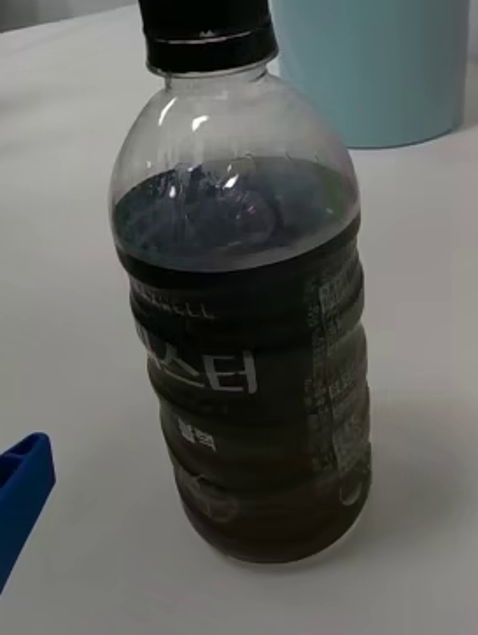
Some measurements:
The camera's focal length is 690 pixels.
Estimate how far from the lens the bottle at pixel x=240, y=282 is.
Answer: 166 mm.
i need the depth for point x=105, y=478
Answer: About 277 mm from the camera.
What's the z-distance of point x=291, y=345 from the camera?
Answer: Looks like 179 mm.
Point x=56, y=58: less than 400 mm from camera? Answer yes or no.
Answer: No
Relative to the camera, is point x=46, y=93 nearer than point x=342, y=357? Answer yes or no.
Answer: No
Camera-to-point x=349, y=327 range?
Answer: 192 mm from the camera.
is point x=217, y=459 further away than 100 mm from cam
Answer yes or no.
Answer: Yes
